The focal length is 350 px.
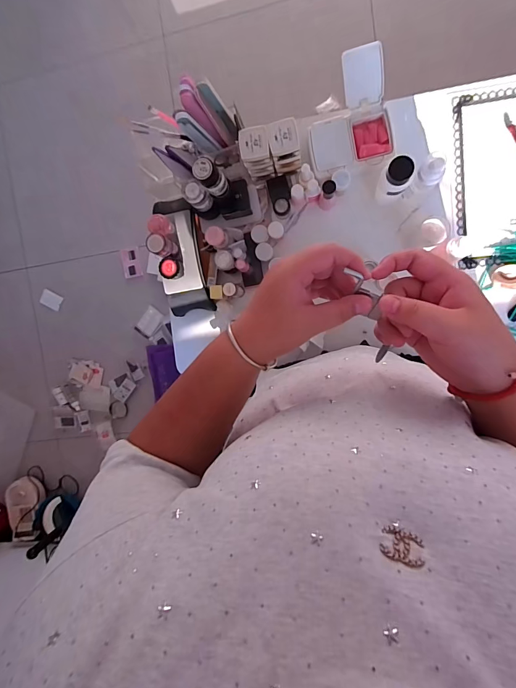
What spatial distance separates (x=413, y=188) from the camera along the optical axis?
560 mm

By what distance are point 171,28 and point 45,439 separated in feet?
5.957

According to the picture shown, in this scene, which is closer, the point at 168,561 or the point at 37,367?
the point at 168,561

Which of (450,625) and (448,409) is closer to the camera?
(450,625)

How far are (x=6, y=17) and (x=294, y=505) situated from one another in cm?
214.9

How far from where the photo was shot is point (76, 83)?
5.329ft

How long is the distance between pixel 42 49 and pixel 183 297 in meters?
1.641

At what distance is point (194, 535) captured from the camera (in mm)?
229

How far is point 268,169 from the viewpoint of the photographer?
625 millimetres

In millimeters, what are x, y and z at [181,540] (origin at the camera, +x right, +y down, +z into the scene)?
(-50, 127, 229)

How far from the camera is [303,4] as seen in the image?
127.0 cm

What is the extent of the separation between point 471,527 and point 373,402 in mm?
126

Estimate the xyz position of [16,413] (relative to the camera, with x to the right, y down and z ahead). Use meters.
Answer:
(-1.127, 0.324, 1.642)

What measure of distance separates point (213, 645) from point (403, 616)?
100 millimetres

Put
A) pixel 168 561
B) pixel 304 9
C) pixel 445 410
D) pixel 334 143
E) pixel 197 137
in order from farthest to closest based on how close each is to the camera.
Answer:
pixel 304 9, pixel 334 143, pixel 197 137, pixel 445 410, pixel 168 561

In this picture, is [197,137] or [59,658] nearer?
[59,658]

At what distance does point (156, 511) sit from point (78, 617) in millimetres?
85

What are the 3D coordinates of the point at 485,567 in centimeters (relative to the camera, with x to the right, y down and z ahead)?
(12.5, 12.2, 19.3)

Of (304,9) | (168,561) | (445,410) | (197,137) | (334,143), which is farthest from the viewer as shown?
(304,9)

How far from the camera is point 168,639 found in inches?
7.29

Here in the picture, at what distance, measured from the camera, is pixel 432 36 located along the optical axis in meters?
1.287

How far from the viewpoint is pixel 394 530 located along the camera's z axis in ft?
0.702

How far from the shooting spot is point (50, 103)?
61.14 inches
